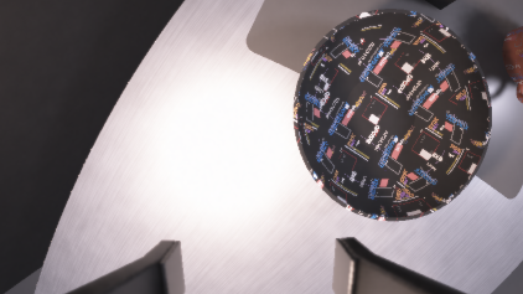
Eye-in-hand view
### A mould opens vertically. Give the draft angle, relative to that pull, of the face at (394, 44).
41°

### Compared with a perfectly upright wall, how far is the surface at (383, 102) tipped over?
90°

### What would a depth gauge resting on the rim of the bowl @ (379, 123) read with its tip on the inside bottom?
8.3 centimetres

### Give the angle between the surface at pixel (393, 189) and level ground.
55°

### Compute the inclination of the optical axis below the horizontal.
78°

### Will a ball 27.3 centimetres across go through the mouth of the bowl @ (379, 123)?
no

